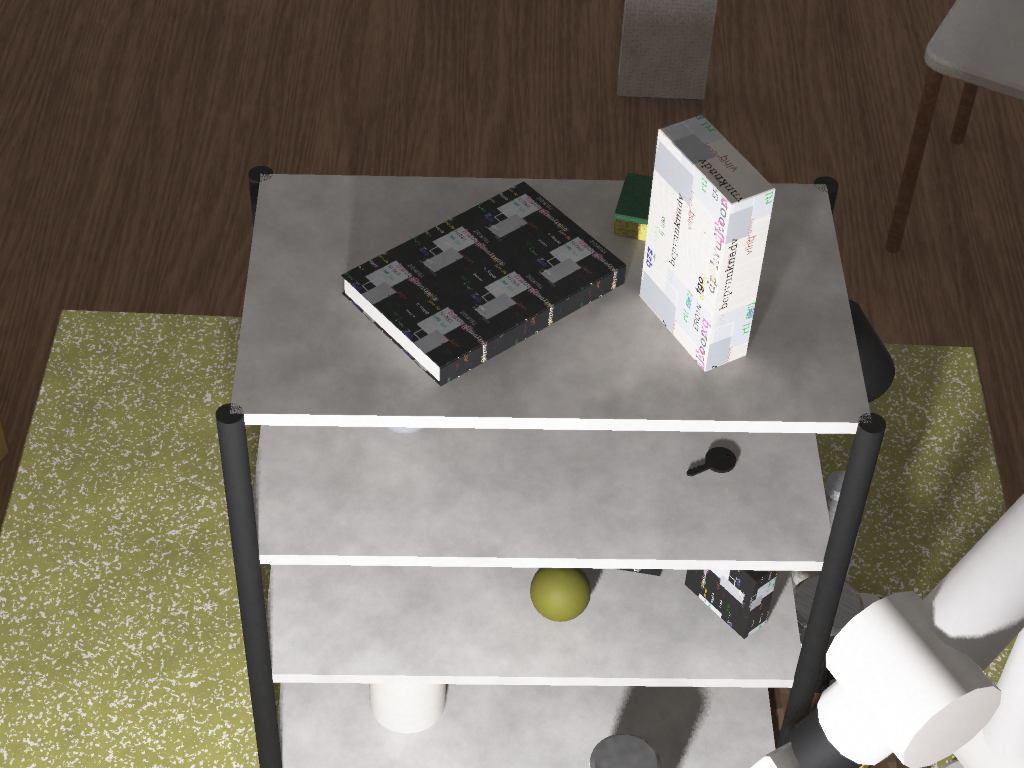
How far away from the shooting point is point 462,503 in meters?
1.596

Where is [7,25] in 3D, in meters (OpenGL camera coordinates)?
(-1.082, 0.769, -3.965)

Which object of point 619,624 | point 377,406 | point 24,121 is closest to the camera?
point 377,406

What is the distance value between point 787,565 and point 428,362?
36.3 centimetres

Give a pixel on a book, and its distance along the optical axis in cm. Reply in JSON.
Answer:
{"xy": [482, 282], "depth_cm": 150.2}

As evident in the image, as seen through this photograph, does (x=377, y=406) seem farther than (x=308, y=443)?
No

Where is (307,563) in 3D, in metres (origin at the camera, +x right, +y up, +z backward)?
(-0.172, -0.151, -1.560)

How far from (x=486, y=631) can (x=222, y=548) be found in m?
0.419

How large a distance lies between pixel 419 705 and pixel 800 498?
45.1 centimetres

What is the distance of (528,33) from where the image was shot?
4.005 metres

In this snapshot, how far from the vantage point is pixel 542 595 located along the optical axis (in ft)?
5.561

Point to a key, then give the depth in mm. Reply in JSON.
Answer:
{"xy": [716, 461], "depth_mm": 1633}

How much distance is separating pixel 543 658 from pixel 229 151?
2208 millimetres

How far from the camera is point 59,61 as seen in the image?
152.94 inches

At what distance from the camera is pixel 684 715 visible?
1.869 meters

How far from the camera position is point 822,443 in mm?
2148

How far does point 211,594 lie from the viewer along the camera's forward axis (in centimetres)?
197.2

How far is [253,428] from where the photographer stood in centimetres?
213.6

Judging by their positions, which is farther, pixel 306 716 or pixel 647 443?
pixel 306 716
